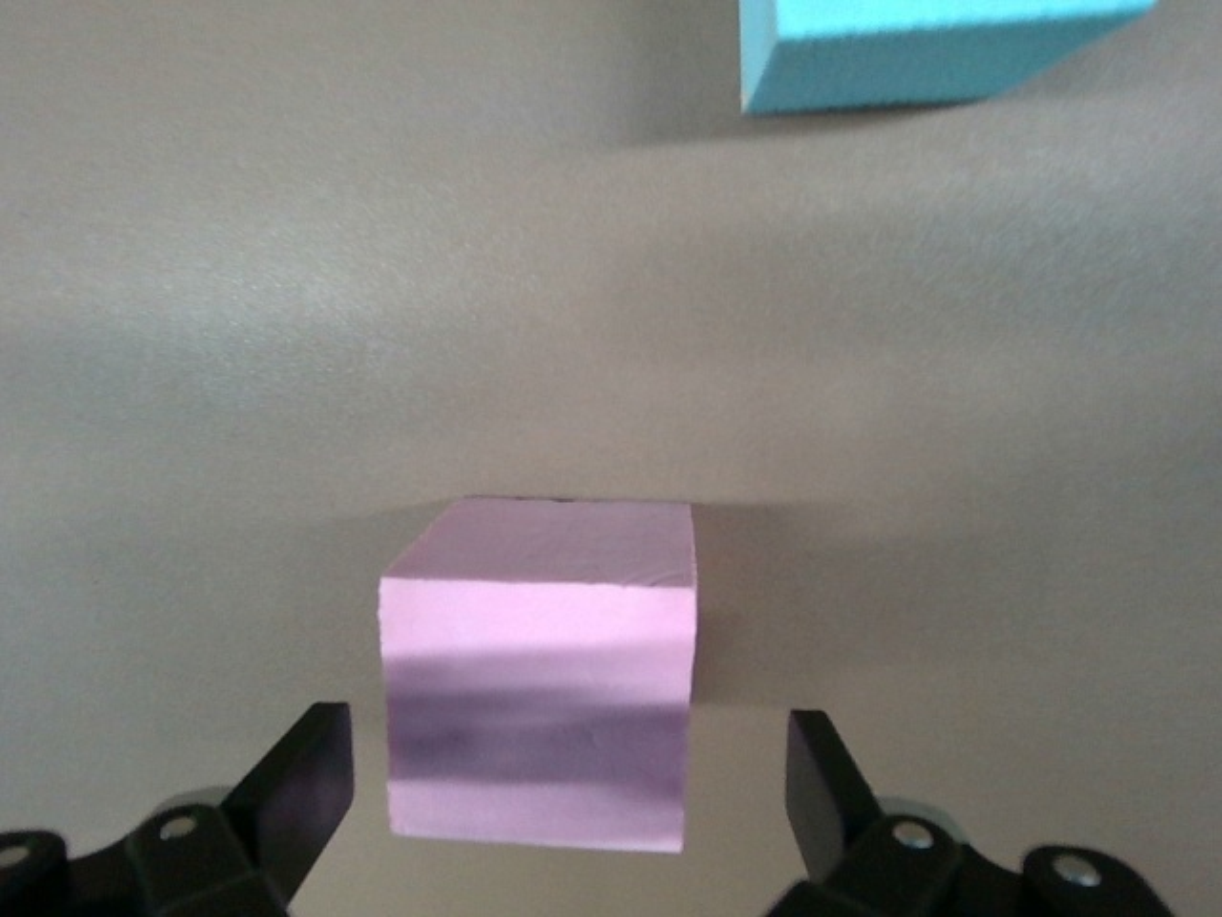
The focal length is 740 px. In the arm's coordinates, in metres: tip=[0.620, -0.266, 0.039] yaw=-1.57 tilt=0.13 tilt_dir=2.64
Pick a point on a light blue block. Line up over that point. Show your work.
Light blue block: pixel (816, 56)
Where the gripper would land: (570, 746)
Error right in the image ≈ 0.049 m
Error up in the image ≈ 0.137 m
Image right, in the arm's axes = (cos(yaw), sin(yaw)) = (cos(-1.57), sin(-1.57)) = (0.001, -1.000)
Image up, in the arm's axes = (-sin(yaw), cos(yaw)) = (1.000, 0.001)
Move = error right · image right + error up · image up = 0.049 · (0.001, -1.000) + 0.137 · (1.000, 0.001) = (0.137, -0.049) m
New position = tip + move = (0.620, -0.266) + (0.137, -0.049) = (0.757, -0.315) m
Length of the move = √(0.137² + (-0.049)²) = 0.145 m
Lined up before the move (within 0.02 m)? 0.145 ≥ 0.02, so no
